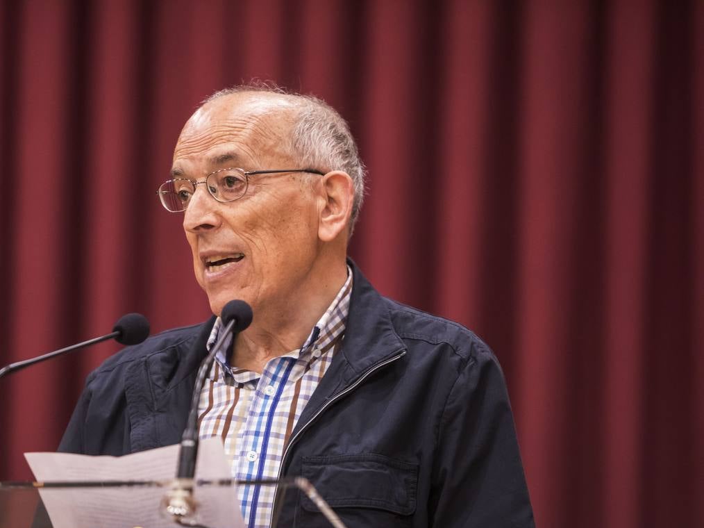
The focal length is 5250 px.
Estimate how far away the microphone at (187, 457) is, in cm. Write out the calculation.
Edge pixels: (230, 301), (186, 526)
Actual span across the line of sight ≈ 20.9 cm
Span in the image = √((230 − 186)² + (526 − 301)²) = 229 px
Distance from the camera = focal length × actual span / span in the image = 5250 × 20.9 / 229 = 479.1 cm
